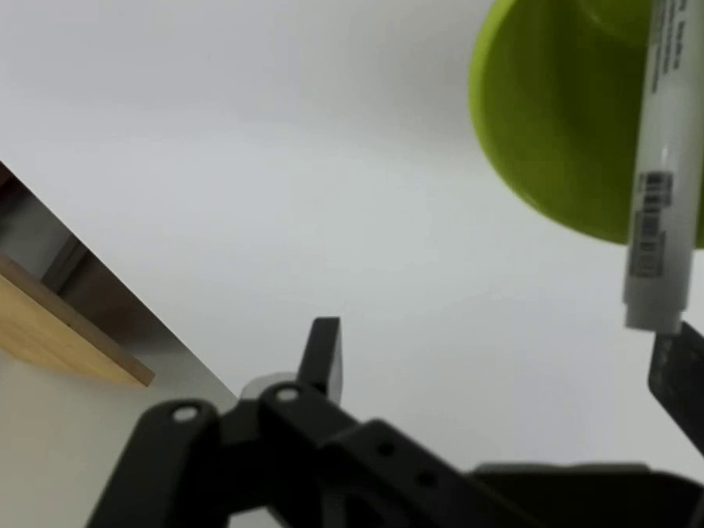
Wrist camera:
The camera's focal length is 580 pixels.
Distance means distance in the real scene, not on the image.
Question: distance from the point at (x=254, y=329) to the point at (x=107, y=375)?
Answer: 0.721 m

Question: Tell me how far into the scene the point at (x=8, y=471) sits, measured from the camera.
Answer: 1.209 m

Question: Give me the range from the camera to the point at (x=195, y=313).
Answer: 0.582 m

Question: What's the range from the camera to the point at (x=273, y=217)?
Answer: 0.393 m

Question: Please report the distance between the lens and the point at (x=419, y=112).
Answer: 0.273 m

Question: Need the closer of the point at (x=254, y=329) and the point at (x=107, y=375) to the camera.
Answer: The point at (x=254, y=329)

